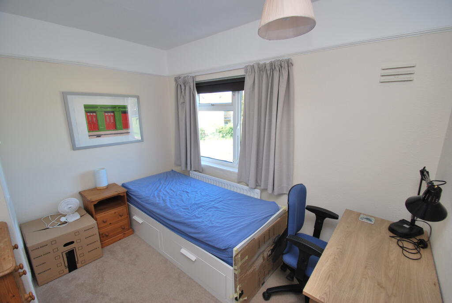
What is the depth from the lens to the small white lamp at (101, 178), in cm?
241.9
